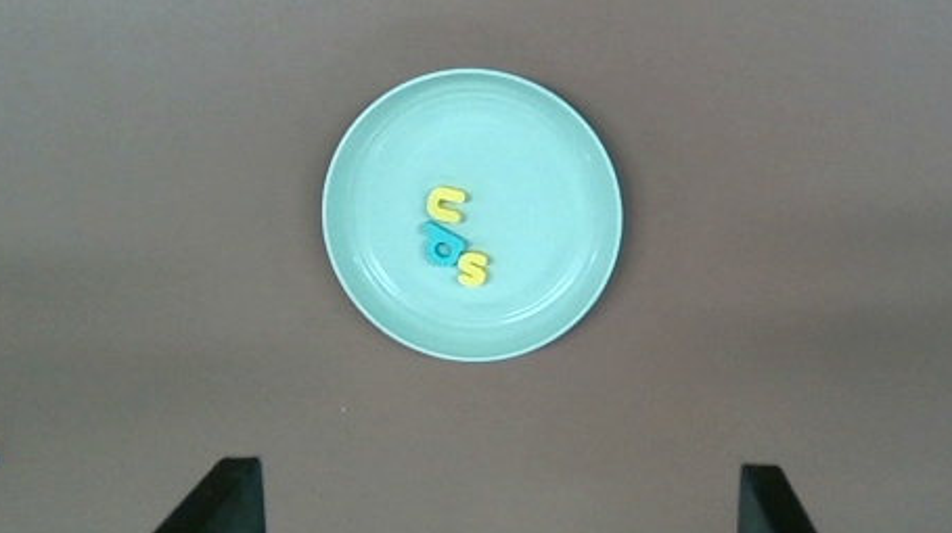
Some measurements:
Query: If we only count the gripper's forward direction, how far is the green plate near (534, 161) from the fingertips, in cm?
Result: 39.0 centimeters
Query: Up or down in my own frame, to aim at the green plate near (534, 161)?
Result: Up
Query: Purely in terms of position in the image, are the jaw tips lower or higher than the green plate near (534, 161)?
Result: Lower
